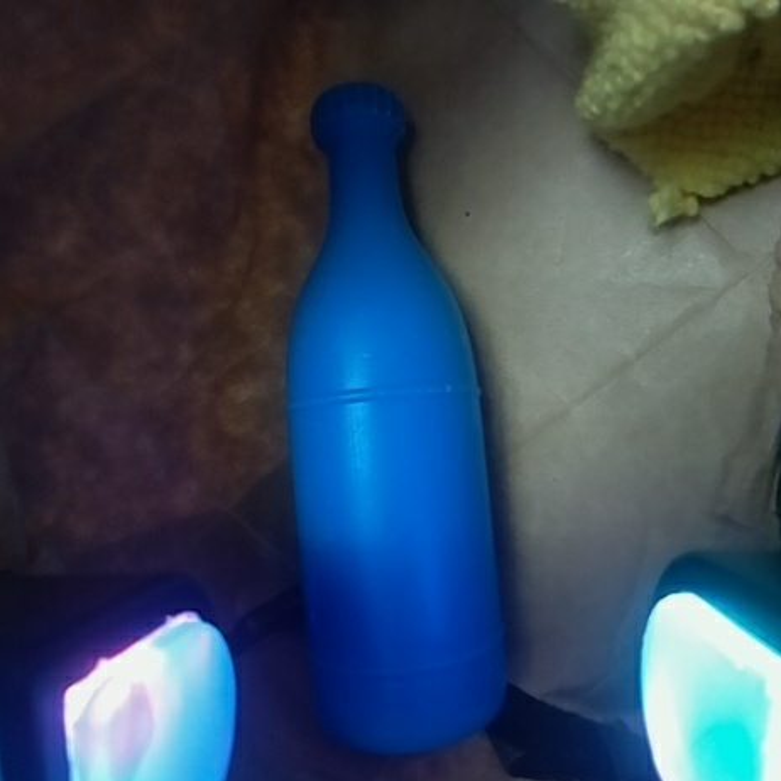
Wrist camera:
Operator: What's the straight distance from the yellow cloth at (683, 83) over to the unlabelled blue bottle at (391, 474)?
Robot: About 6.6 cm
Operator: Along its longest axis, how long is the unlabelled blue bottle?
Robot: About 11.1 cm
Operator: the unlabelled blue bottle how wide
Robot: About 3.2 cm
Operator: Which one is deeper in the image, the unlabelled blue bottle or the yellow cloth?
Robot: The unlabelled blue bottle
